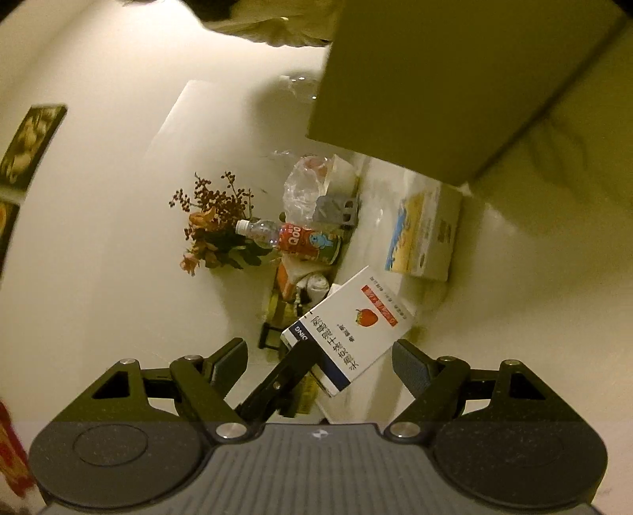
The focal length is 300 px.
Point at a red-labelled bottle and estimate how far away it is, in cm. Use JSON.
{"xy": [315, 245], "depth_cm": 54.6}
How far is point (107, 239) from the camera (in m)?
0.73
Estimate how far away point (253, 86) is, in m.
0.87
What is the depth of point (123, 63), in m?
0.81
